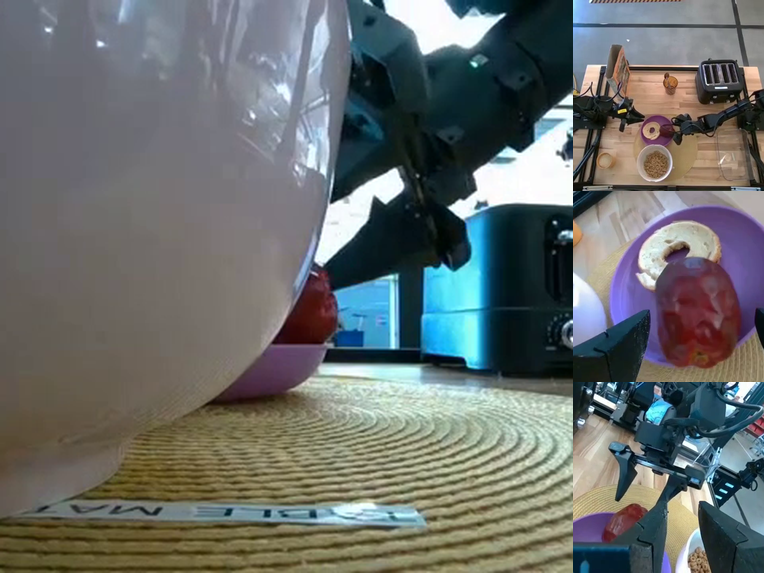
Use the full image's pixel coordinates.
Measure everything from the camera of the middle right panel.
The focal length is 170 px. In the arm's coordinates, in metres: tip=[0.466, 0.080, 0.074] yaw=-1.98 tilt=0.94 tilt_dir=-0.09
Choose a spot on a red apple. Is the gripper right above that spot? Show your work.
Red apple: pixel (699, 313)
Where the gripper would land: (704, 316)
Offset right in the picture ≈ -0.002 m
Offset up in the picture ≈ 0.002 m
Picture right, in the arm's axes = (cos(yaw), sin(yaw)) = (cos(-1.98), sin(-1.98)) = (-0.398, -0.917)
Picture up, in the arm's axes = (-sin(yaw), cos(yaw)) = (0.917, -0.398)
Move = offset right * picture right + offset up * picture up = -0.002 * (-0.398, -0.917) + 0.002 * (0.917, -0.398) = (0.003, 0.001) m
Target = tip + move = (0.466, 0.080) + (0.003, 0.001) = (0.469, 0.081) m
Distance to move = sqrt(0.003^2 + 0.001^2) = 0.003 m
Lined up (within 0.02 m)? 0.003 < 0.02, so yes
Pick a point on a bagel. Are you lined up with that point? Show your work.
Bagel: pixel (678, 244)
Where the gripper would land: (704, 316)
Offset right in the picture ≈ -0.045 m
Offset up in the picture ≈ 0.121 m
Picture right, in the arm's axes = (cos(yaw), sin(yaw)) = (cos(-1.98), sin(-1.98)) = (-0.398, -0.917)
Picture up, in the arm's axes = (-sin(yaw), cos(yaw)) = (0.917, -0.398)
Move = offset right * picture right + offset up * picture up = -0.045 * (-0.398, -0.917) + 0.121 * (0.917, -0.398) = (0.129, -0.007) m
Target = tip + move = (0.466, 0.080) + (0.129, -0.007) = (0.595, 0.073) m
Distance to move = sqrt(0.129^2 + (-0.007)^2) = 0.129 m
Lined up (within 0.02 m)? 0.129 >= 0.02, so no
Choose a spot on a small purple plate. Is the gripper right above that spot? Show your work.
Small purple plate: pixel (752, 260)
Where the gripper would land: (704, 316)
Offset right in the picture ≈ 0.039 m
Offset up in the picture ≈ 0.077 m
Picture right, in the arm's axes = (cos(yaw), sin(yaw)) = (cos(-1.98), sin(-1.98)) = (-0.398, -0.917)
Picture up, in the arm's axes = (-sin(yaw), cos(yaw)) = (0.917, -0.398)
Move = offset right * picture right + offset up * picture up = 0.039 * (-0.398, -0.917) + 0.077 * (0.917, -0.398) = (0.055, -0.066) m
Target = tip + move = (0.466, 0.080) + (0.055, -0.066) = (0.521, 0.014) m
Distance to move = sqrt(0.055^2 + (-0.066)^2) = 0.086 m
Lined up (within 0.02 m)? 0.086 >= 0.02, so no
